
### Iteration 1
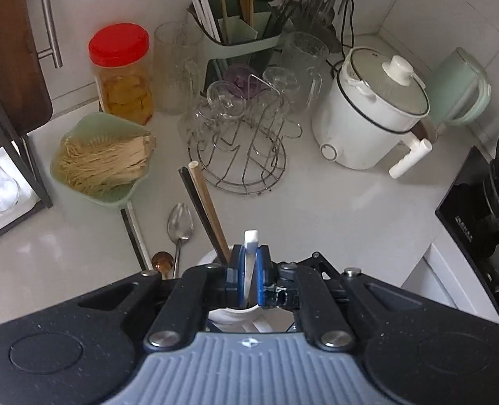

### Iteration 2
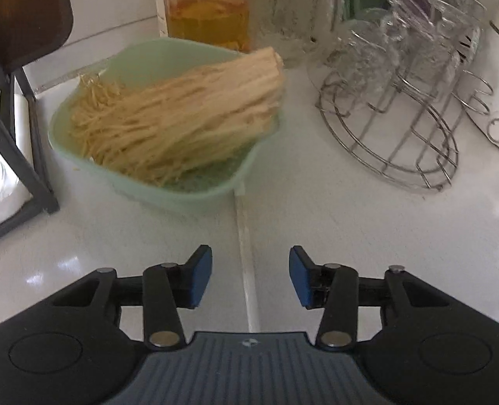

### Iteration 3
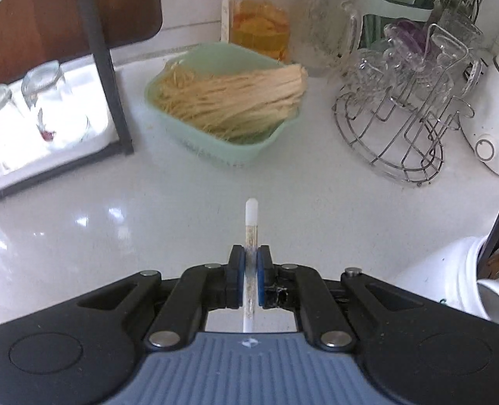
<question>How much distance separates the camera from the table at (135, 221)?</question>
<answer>0.257 m</answer>
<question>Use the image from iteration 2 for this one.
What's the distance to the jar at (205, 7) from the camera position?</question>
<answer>0.203 m</answer>
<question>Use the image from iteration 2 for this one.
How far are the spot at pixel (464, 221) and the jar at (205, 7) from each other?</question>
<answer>0.305 m</answer>
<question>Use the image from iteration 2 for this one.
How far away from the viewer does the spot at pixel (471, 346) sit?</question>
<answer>0.047 m</answer>
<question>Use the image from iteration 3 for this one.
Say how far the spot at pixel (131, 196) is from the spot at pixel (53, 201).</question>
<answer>0.089 m</answer>
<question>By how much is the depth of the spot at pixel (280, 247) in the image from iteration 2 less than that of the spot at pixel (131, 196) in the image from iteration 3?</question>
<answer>0.070 m</answer>
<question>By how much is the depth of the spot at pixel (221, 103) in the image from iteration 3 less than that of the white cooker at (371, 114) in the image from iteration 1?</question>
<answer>0.165 m</answer>
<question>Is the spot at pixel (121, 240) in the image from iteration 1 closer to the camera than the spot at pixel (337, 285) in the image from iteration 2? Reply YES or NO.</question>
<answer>NO</answer>
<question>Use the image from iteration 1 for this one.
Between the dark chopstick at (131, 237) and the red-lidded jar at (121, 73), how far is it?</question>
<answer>0.237 m</answer>
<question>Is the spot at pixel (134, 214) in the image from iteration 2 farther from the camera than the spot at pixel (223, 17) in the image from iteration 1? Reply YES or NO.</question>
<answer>NO</answer>
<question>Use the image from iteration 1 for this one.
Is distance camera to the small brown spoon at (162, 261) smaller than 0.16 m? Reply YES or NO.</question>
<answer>NO</answer>
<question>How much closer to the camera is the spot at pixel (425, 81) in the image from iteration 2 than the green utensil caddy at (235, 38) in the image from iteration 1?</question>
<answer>0.187 m</answer>
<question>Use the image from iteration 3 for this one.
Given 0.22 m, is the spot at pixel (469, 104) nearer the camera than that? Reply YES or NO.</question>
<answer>NO</answer>
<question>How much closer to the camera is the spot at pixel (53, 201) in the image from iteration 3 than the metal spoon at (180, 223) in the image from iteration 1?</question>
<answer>0.171 m</answer>
